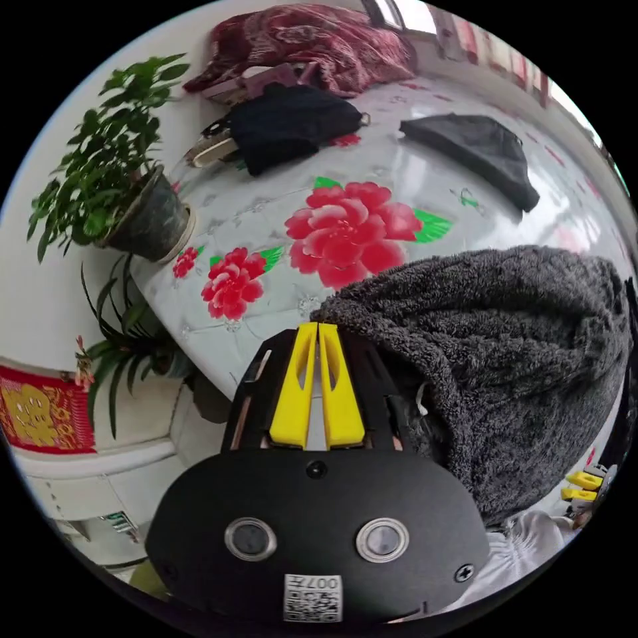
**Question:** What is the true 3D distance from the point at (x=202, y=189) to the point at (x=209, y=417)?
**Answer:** 36.7 in

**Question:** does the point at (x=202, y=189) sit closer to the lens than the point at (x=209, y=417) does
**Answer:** yes

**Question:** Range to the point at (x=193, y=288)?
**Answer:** 12.2 in

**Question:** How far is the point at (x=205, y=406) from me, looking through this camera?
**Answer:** 29.4 in

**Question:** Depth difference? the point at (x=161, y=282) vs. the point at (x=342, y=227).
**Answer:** 3.3 in

